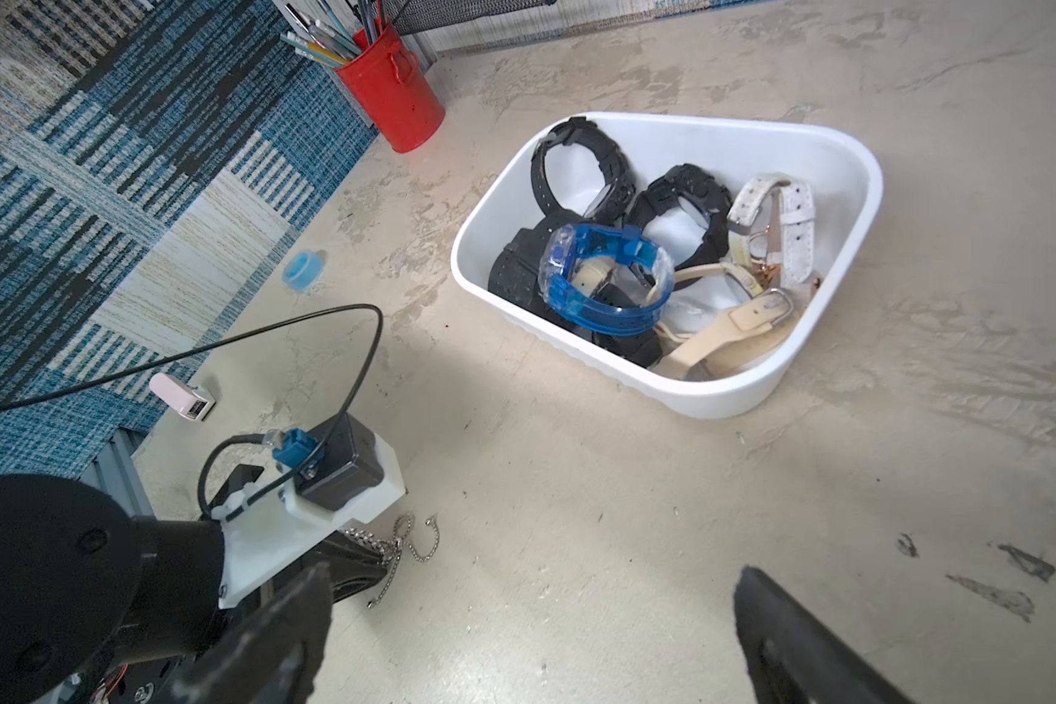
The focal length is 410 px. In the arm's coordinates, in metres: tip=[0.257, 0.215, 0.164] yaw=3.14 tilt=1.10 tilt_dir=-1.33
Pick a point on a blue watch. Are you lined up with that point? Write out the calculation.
Blue watch: pixel (608, 277)
Spot straight below the gripper: (661, 630)
Error right in the picture ≈ 0.005 m, after correcting for the viewing angle (in raw pixels, the point is left of the landing spot)
Error up in the picture ≈ 0.179 m
Picture right, in the arm's axes = (cos(yaw), sin(yaw)) = (cos(3.14), sin(3.14)) = (-1.000, 0.002)
Picture up, in the arm's axes = (-sin(yaw), cos(yaw)) = (-0.002, -1.000)
Move = error right * picture right + error up * picture up = 0.005 * (-1.000, 0.002) + 0.179 * (-0.002, -1.000) = (-0.005, -0.179) m
New position = tip + move = (0.257, 0.215) + (-0.005, -0.179) = (0.252, 0.036) m
Distance to move = sqrt((-0.005)^2 + (-0.179)^2) = 0.179 m
Lined up (within 0.02 m)? 0.179 >= 0.02, so no
